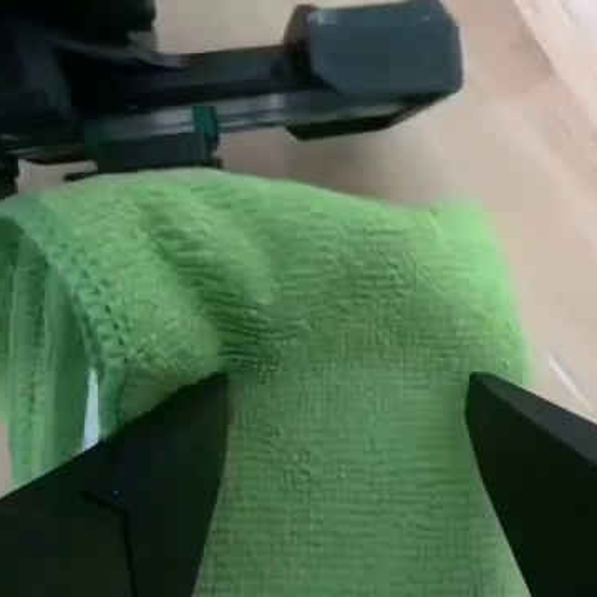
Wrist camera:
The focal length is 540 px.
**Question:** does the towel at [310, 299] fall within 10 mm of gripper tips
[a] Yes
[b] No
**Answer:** [b] No

